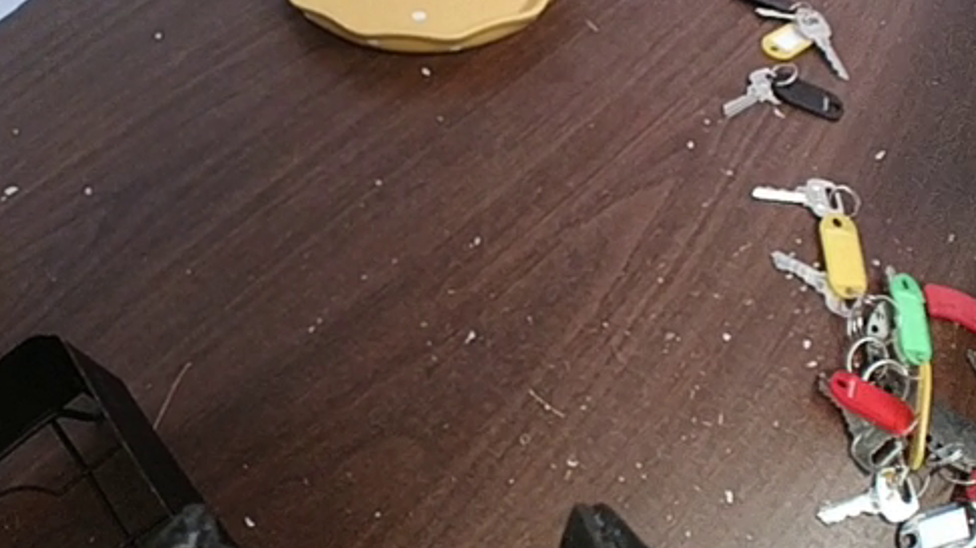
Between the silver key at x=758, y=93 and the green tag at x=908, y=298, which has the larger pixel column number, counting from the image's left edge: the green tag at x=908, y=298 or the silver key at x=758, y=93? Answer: The green tag
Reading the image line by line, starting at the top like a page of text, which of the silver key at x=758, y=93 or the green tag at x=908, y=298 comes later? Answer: The green tag
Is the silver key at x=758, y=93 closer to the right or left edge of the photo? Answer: Right
